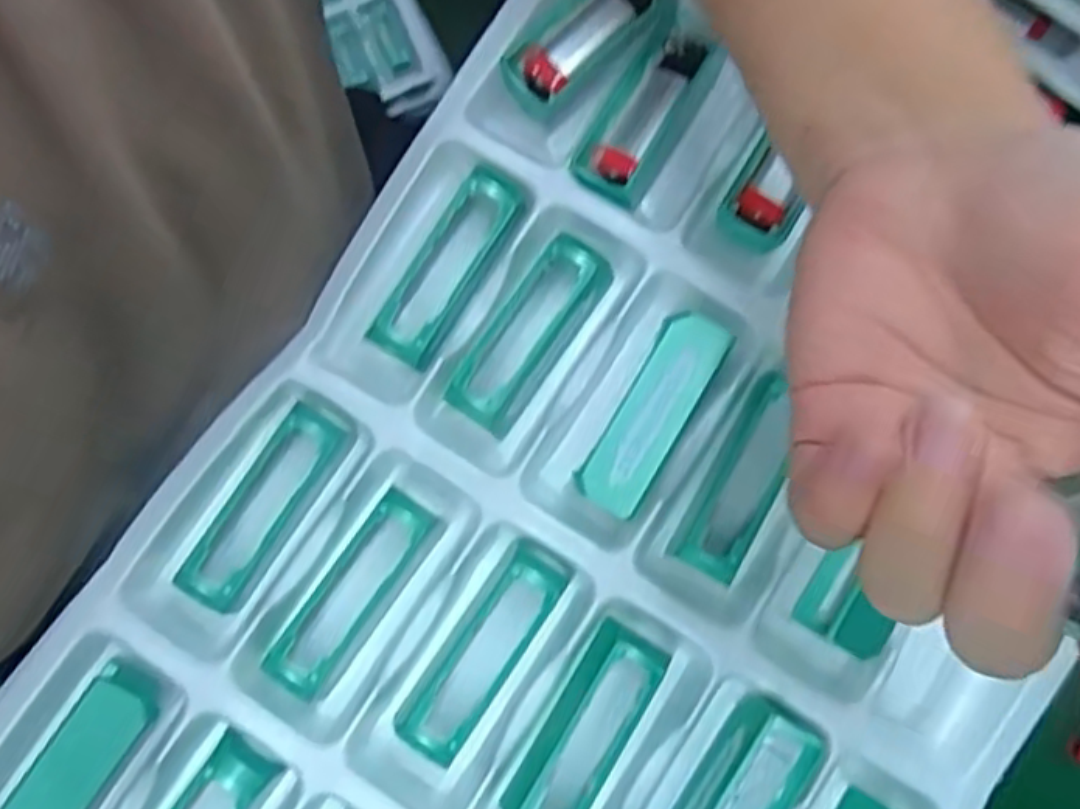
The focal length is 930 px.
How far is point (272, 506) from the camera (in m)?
0.33
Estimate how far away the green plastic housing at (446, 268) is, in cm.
34.9
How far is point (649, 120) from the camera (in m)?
0.36
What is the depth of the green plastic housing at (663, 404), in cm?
34.5
